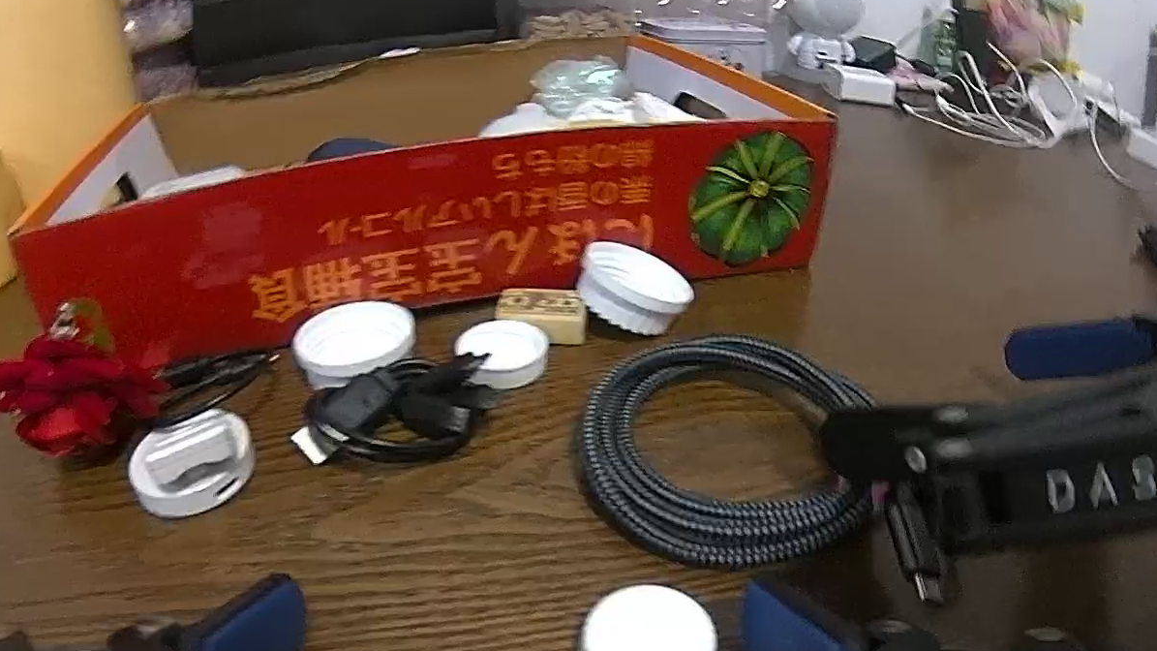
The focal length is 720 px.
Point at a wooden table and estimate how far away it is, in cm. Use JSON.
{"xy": [429, 529], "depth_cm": 19.0}
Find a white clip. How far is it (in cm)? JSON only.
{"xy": [192, 466], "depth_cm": 18.5}
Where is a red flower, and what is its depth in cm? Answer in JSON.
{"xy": [66, 393], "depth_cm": 19.3}
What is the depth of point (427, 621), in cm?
16.7
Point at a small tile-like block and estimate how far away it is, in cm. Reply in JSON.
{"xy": [542, 313], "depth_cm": 25.4}
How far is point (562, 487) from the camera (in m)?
0.200
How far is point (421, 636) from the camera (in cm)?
16.3
